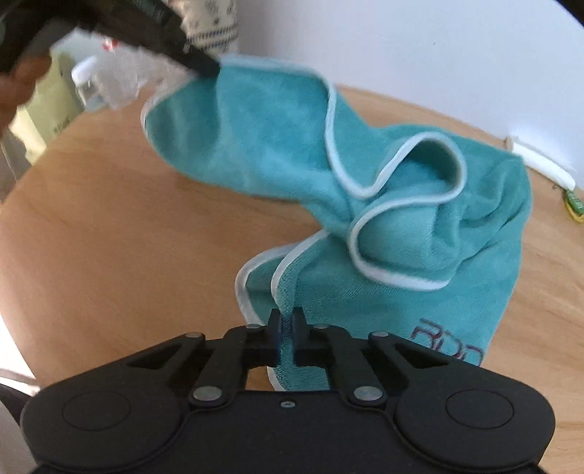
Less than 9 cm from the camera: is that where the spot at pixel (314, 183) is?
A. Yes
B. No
B
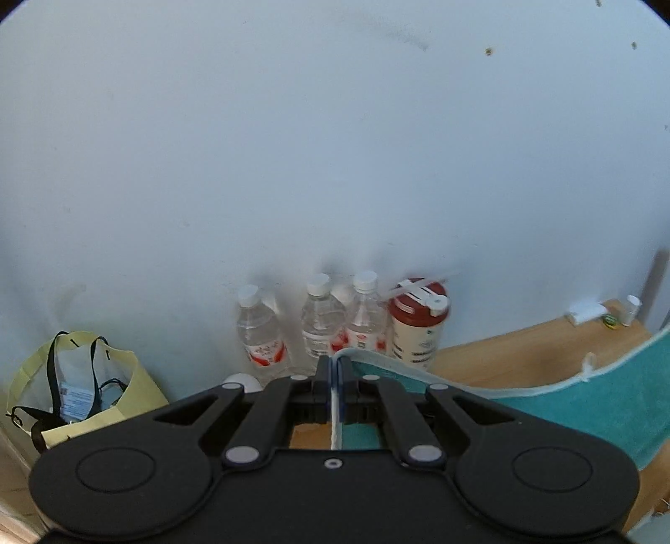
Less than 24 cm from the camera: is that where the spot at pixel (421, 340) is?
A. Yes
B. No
B
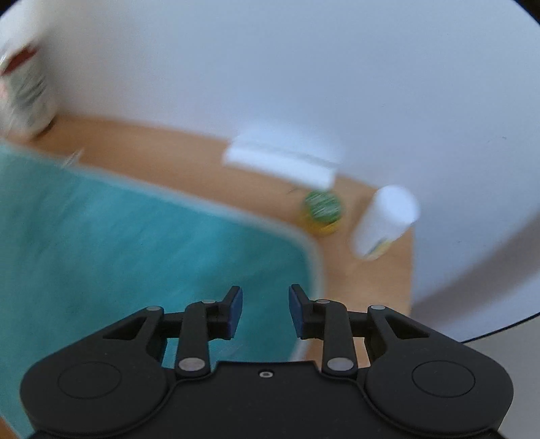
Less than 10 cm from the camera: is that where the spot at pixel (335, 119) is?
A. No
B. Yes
A
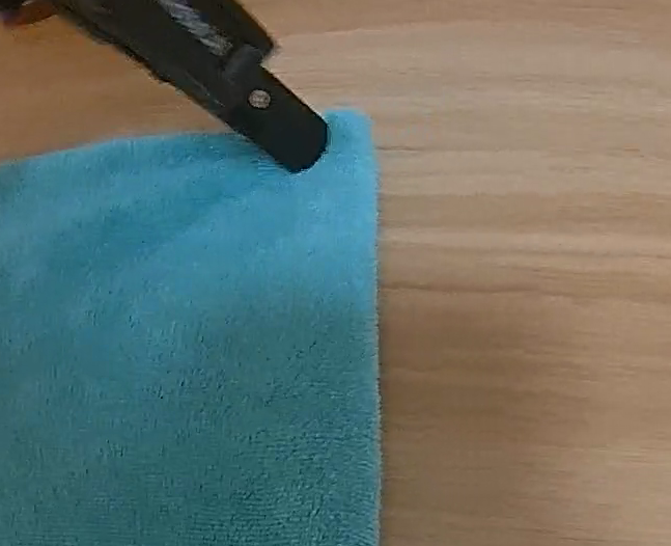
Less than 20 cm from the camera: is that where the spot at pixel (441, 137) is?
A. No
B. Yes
A
